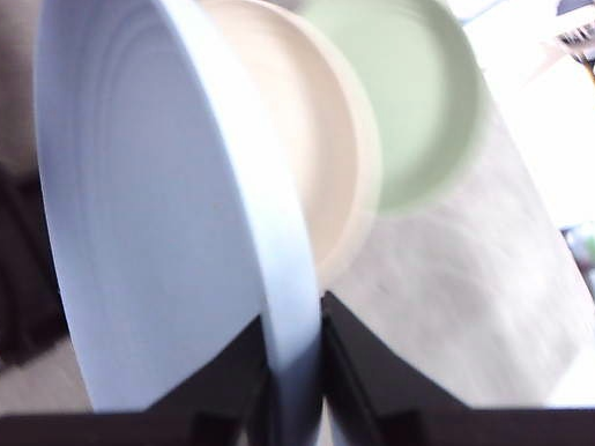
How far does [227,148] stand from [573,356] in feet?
2.54

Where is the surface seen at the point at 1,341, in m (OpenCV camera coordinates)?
(-0.181, 0.073, 0.330)

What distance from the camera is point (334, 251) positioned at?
32.2cm

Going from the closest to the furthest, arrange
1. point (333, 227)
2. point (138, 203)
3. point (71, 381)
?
1. point (138, 203)
2. point (333, 227)
3. point (71, 381)

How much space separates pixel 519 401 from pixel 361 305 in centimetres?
25.9

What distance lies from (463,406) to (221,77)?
71 mm

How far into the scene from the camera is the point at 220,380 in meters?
0.09

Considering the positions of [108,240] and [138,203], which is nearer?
[138,203]

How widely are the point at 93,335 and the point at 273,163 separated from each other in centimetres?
18.3

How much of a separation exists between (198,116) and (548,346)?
0.68m

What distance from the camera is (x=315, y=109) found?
0.34m

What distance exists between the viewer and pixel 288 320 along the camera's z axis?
0.321 feet

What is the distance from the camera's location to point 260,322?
11.1cm

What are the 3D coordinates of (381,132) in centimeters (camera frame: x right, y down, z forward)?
(7.2, -7.7, 44.3)

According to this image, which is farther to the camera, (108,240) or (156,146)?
(108,240)

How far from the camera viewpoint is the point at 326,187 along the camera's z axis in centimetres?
34.1

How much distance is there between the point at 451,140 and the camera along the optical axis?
42.8 cm

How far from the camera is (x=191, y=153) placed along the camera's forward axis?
0.16 metres

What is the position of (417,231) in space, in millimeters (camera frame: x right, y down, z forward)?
(140, 10, 609)

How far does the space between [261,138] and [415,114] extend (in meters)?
0.37

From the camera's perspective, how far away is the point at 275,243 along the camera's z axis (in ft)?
0.31

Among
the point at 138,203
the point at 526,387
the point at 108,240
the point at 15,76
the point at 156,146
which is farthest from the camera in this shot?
the point at 526,387
